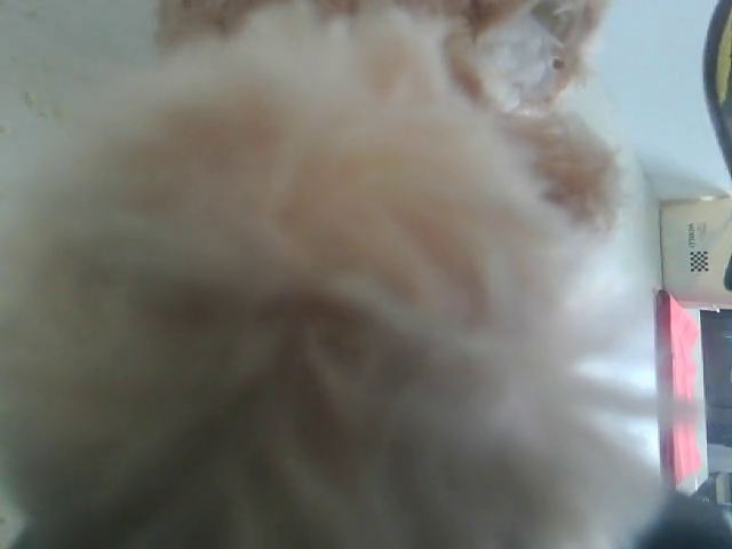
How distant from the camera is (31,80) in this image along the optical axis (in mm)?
184

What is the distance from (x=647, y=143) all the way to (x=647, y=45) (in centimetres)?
30.8

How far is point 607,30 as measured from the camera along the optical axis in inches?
28.91

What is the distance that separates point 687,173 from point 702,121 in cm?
22.6

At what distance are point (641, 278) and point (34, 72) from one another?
3.531 ft

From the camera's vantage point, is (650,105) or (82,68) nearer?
(82,68)

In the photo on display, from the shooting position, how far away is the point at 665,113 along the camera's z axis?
920mm

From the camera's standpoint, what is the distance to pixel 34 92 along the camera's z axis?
0.605 feet

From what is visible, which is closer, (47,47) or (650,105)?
(47,47)

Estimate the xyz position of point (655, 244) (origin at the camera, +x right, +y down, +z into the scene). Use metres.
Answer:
(0.616, -0.010, 1.198)

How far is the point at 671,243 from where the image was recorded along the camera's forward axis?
1272mm

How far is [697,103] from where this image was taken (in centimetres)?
88.9

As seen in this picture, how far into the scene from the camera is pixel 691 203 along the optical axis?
4.183 ft

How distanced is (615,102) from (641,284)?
356 millimetres

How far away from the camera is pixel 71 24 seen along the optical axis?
0.642 ft

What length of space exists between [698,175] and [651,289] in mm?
250

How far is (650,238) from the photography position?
1.155m

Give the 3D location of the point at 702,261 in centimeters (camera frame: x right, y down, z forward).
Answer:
(72.8, 2.6, 122.3)

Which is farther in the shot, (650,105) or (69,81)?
(650,105)

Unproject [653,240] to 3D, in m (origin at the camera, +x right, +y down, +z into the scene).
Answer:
(0.606, -0.017, 1.189)
